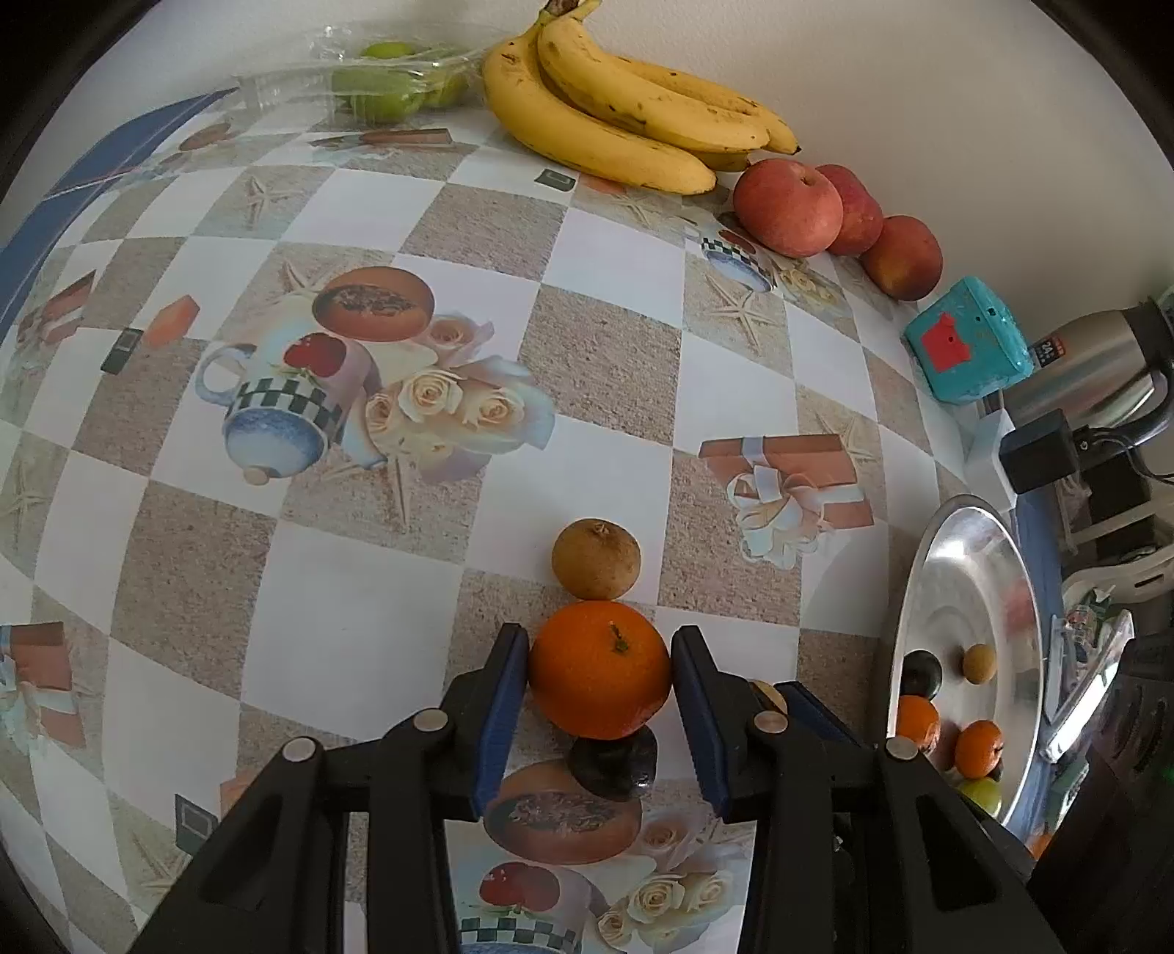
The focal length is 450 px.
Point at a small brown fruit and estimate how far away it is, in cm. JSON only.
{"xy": [596, 555], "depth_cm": 12.9}
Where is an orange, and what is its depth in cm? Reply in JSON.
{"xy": [601, 674], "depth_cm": 10.9}
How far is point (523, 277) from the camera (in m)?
0.17
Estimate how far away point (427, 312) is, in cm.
15.7
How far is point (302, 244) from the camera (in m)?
0.15
